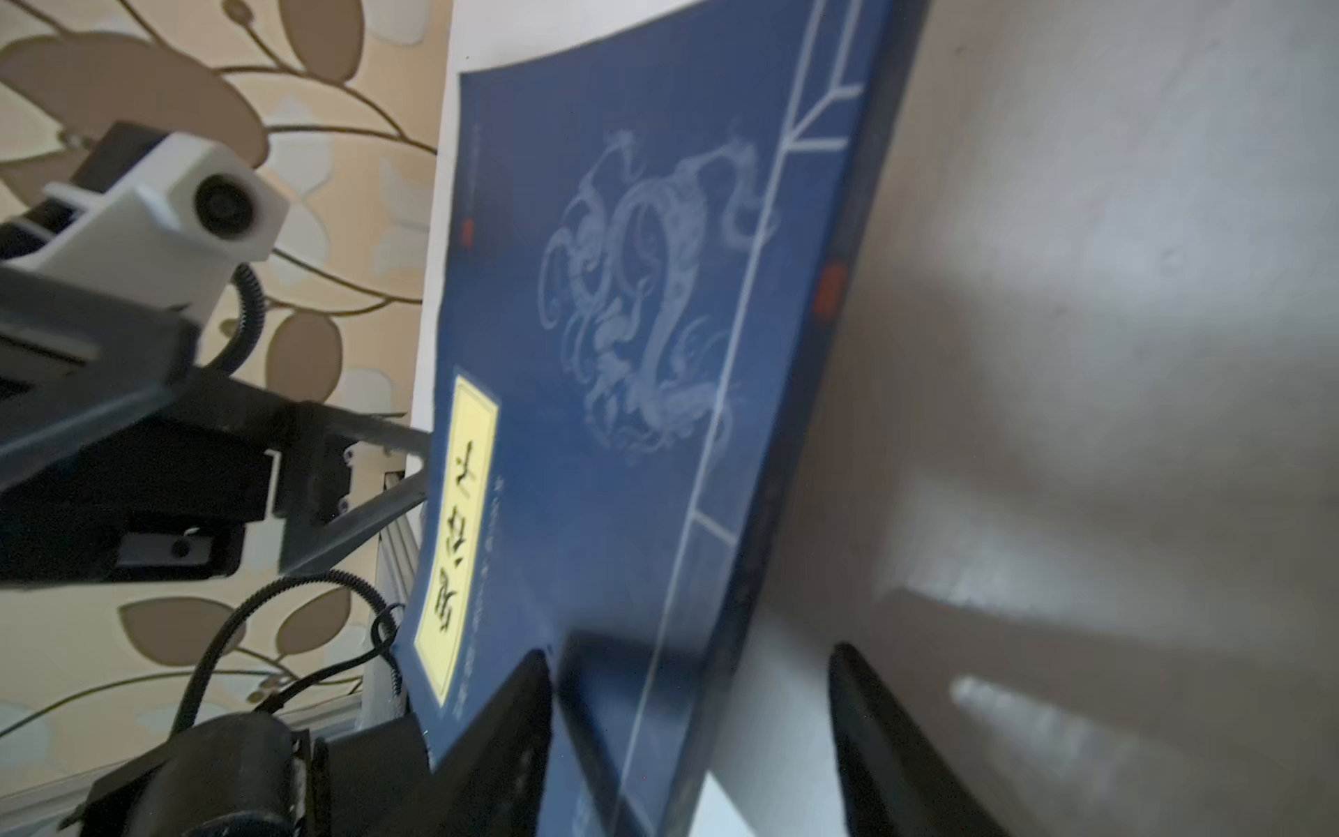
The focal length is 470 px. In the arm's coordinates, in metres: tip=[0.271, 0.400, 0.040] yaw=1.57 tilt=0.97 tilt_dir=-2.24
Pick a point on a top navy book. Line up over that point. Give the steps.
Top navy book: at (636, 305)
Where the gripper would land: (683, 677)
Offset right in the picture ≈ 0.003 m
Offset up in the picture ≈ 0.069 m
Picture right, in the arm's axes = (cos(yaw), sin(yaw)) = (cos(1.57), sin(1.57)) = (0.001, 1.000)
Picture up, in the arm's axes = (-sin(yaw), cos(yaw)) = (-1.000, 0.001)
Move = offset right · picture right + offset up · picture up = 0.003 · (0.001, 1.000) + 0.069 · (-1.000, 0.001) = (-0.069, 0.003) m
New position = tip + move = (0.271, 0.400) + (-0.069, 0.003) = (0.202, 0.403) m
Length of the move = √((-0.069)² + 0.003²) = 0.069 m
Lined up before moving (within 0.02 m)? 0.069 ≥ 0.02, so no
